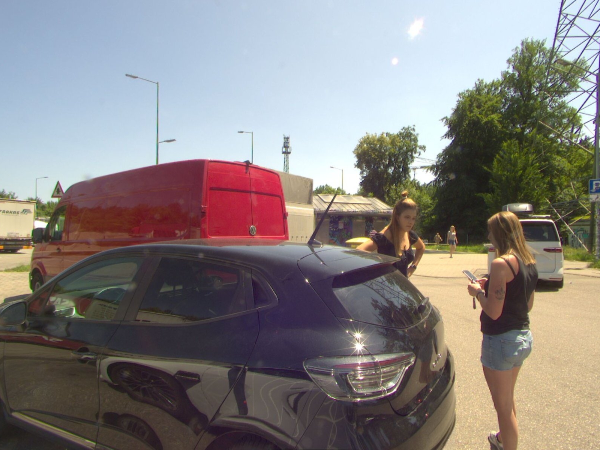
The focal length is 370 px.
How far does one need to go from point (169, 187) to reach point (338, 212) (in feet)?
73.9

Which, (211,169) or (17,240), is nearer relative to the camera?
(211,169)

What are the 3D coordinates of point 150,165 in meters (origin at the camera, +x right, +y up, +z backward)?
(-2.30, 0.88, -5.78)

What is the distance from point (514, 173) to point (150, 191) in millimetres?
32616

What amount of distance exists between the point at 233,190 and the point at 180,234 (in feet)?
3.11

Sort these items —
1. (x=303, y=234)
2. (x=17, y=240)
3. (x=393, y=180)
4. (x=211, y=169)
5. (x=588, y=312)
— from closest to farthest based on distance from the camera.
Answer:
(x=211, y=169)
(x=588, y=312)
(x=303, y=234)
(x=17, y=240)
(x=393, y=180)

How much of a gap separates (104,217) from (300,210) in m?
4.30

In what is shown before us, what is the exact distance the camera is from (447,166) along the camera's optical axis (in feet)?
158

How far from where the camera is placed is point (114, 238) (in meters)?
6.23

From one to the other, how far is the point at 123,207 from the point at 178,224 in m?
1.59

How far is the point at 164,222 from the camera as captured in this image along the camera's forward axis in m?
5.41

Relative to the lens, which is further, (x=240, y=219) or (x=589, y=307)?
(x=589, y=307)

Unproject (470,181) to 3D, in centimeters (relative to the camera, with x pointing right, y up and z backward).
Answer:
(2272, 553, -4821)

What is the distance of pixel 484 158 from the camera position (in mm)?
50677

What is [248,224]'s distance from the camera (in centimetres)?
551

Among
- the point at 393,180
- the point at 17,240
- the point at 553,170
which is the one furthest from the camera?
the point at 393,180

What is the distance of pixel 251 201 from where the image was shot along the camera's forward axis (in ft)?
18.4

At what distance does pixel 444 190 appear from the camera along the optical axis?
50.2m

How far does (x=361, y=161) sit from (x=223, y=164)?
6118cm

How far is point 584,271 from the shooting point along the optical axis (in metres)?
14.2

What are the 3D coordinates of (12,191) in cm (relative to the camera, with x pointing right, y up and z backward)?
(-6224, 695, -8251)

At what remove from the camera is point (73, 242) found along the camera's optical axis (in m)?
7.19

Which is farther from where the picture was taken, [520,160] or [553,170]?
[553,170]
